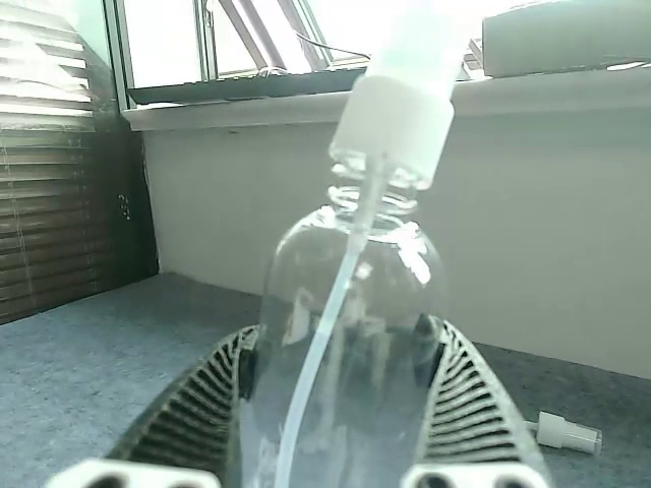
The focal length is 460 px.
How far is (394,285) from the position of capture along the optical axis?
0.107 meters

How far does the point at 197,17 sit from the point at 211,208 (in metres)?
0.320

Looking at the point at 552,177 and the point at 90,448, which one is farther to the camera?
the point at 552,177

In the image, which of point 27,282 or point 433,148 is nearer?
point 433,148

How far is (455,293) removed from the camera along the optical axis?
505 millimetres

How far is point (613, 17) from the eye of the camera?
34.6 cm

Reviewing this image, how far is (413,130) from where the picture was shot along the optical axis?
10.3 centimetres

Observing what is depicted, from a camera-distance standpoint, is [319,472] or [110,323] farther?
[110,323]

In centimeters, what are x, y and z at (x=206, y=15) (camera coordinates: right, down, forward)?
(-21.2, -37.4, 75.2)

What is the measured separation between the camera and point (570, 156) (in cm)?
41.1

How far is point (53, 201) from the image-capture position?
2.166 feet

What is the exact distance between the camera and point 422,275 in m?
0.110

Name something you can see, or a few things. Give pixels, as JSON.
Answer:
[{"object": "upright clear bottle", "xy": [346, 295]}]

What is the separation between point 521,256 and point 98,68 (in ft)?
2.153

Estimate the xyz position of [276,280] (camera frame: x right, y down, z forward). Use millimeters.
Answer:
(-15, 9, 115)

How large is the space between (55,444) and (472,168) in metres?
0.440

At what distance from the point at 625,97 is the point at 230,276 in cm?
54.6

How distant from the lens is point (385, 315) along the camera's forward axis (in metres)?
0.107
